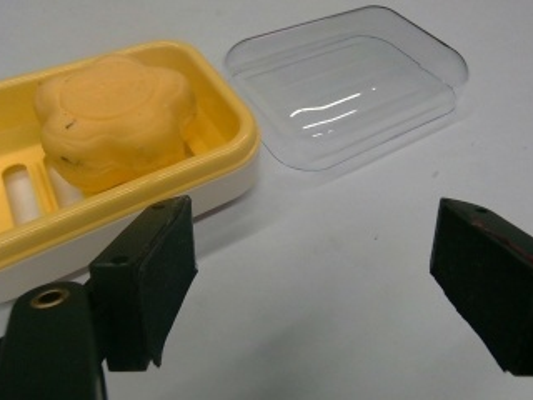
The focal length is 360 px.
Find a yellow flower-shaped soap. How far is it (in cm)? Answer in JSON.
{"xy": [115, 109], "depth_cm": 13.7}
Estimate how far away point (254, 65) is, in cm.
23.6
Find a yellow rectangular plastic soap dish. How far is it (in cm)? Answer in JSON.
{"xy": [2, 235], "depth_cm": 11.3}
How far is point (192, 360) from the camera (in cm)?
12.8
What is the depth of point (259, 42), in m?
0.252
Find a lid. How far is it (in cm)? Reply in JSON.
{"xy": [347, 79], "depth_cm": 23.2}
